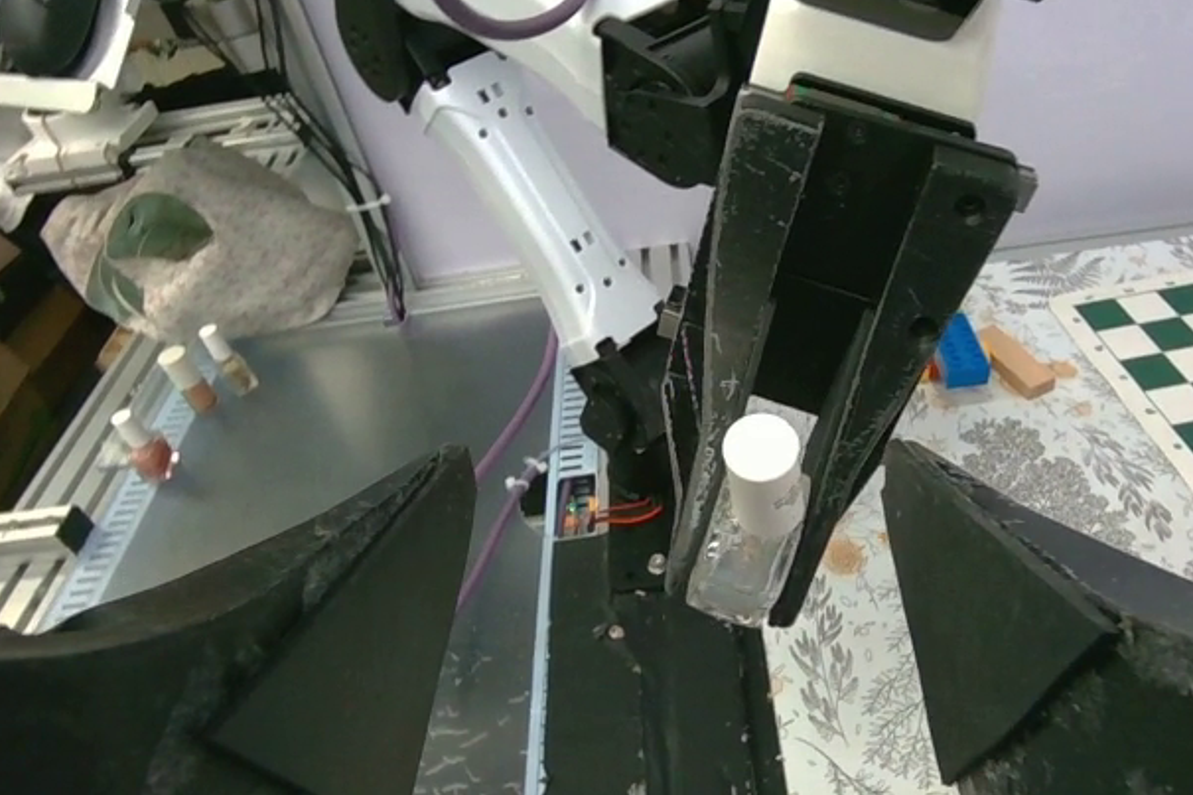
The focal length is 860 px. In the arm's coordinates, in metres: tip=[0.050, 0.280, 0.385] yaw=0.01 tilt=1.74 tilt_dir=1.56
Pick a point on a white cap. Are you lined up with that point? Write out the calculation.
White cap: pixel (762, 442)
Going straight down, the gripper lands: below the image
Gap right in the image ≈ 0.014 m
Gap up in the image ≈ 0.018 m
Image right, in the arm's axes = (cos(yaw), sin(yaw)) = (cos(0.01), sin(0.01)) = (1.000, 0.010)
Image up, in the arm's axes = (-sin(yaw), cos(yaw)) = (-0.010, 1.000)
Move = gap right * image right + gap up * image up = 0.014 * (1.000, 0.010) + 0.018 * (-0.010, 1.000) = (0.014, 0.018) m
Goal = tip + move = (0.050, 0.280) + (0.014, 0.018) = (0.064, 0.298) m
Distance to move = sqrt(0.014^2 + 0.018^2) = 0.023 m
Lined up (within 0.02 m)? 0.023 >= 0.02, so no
